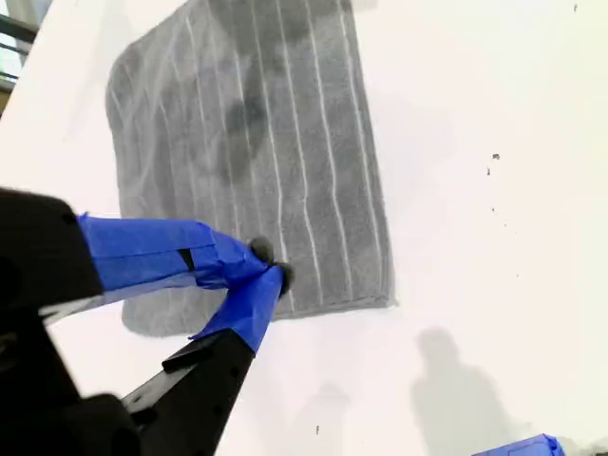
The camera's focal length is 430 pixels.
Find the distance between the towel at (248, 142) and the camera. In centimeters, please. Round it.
33
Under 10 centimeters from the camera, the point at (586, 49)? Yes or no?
No.
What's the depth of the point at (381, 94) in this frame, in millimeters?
271
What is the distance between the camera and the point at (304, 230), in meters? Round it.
0.29
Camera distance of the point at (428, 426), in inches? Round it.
9
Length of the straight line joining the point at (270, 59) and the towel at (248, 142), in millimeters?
64
